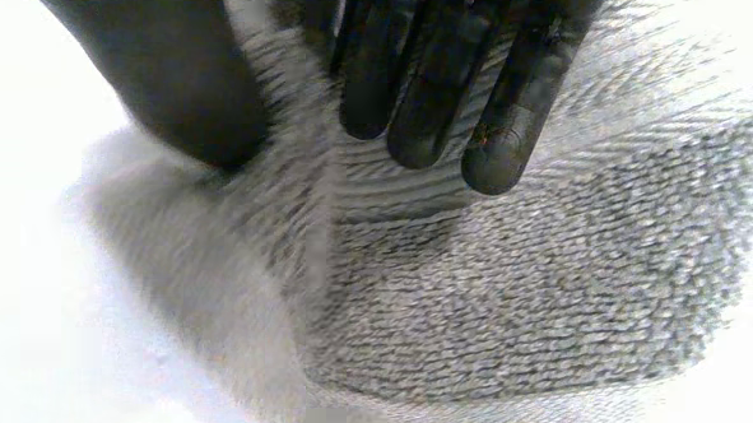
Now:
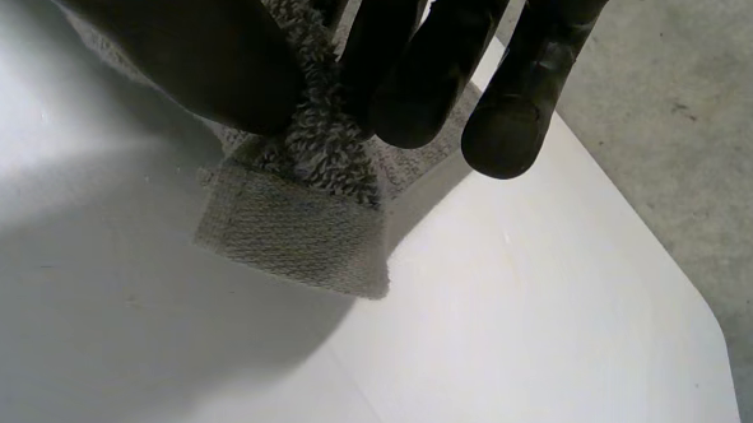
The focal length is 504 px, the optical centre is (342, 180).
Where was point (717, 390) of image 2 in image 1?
out of view
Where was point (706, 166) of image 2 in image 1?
out of view
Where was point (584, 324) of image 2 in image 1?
out of view
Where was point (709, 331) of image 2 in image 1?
out of view
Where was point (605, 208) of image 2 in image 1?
out of view
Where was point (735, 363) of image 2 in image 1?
out of view
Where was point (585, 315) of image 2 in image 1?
out of view
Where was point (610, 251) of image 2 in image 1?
out of view
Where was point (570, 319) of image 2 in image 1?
out of view
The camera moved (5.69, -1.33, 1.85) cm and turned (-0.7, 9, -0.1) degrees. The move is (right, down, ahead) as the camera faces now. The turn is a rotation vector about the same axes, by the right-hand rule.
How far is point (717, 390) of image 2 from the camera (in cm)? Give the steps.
Same point in image 1: out of view, so can't triangulate
Depth ≈ 45.5 cm
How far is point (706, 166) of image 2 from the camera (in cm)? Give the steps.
Same point in image 1: out of view, so can't triangulate
Depth ≈ 56.7 cm
